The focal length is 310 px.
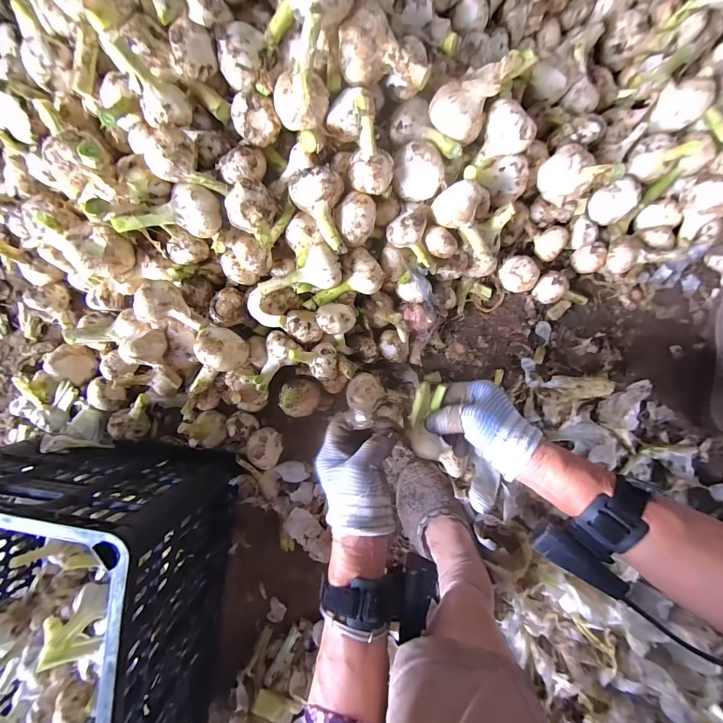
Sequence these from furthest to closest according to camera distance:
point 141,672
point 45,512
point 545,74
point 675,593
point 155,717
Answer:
point 545,74 > point 155,717 > point 141,672 > point 45,512 > point 675,593

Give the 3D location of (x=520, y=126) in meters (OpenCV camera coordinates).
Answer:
(0.175, -0.260, 0.346)

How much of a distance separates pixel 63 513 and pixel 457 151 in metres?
0.551

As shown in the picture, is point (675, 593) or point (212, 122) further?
point (212, 122)

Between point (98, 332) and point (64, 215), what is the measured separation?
0.152 meters

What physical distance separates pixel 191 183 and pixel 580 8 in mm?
566

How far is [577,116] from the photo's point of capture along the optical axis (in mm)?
406

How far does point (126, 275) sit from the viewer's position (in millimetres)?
423

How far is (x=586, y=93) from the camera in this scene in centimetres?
41.2

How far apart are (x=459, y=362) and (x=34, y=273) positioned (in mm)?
664

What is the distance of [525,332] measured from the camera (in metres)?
0.484

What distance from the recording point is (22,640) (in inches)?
15.49

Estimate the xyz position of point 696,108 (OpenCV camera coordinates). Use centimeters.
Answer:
(41.3, -31.2, 38.7)

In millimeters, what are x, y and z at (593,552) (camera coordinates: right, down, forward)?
(200, 164, 270)

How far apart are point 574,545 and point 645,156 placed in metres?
0.474

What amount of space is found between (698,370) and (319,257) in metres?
0.569

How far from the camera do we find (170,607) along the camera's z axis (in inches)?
14.20

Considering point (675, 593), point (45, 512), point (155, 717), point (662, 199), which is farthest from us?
point (662, 199)

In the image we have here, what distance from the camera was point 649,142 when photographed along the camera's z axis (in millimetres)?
397

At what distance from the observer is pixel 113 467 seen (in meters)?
0.425

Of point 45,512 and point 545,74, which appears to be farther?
point 545,74

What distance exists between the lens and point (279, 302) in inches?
16.56

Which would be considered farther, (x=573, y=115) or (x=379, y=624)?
(x=573, y=115)
